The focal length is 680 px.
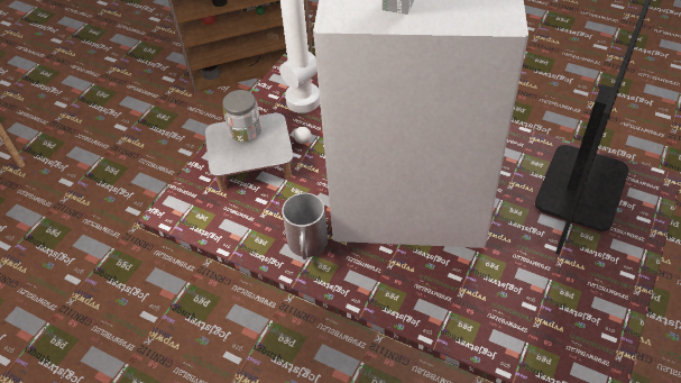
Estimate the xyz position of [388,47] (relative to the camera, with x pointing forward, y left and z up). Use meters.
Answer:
(1.071, -0.076, 0.228)

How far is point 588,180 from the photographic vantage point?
1559mm

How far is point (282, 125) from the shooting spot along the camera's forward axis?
64.48 inches

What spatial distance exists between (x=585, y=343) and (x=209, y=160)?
900 millimetres

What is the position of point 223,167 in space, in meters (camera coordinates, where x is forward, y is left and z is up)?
(1.558, 0.268, 0.054)

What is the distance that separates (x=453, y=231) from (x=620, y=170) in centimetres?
45.9

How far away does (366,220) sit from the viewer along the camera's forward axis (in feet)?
4.680

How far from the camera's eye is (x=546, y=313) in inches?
53.43

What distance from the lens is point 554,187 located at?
1.551m

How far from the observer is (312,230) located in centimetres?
140.4

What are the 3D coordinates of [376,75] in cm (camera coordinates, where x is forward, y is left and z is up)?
(111.8, -5.9, 19.1)

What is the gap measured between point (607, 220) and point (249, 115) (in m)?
0.831

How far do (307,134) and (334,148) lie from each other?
40.8 cm

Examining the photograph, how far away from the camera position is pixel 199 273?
255.1cm

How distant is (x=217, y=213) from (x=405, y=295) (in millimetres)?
477

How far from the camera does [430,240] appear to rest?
1.462m

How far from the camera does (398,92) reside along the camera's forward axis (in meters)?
1.142
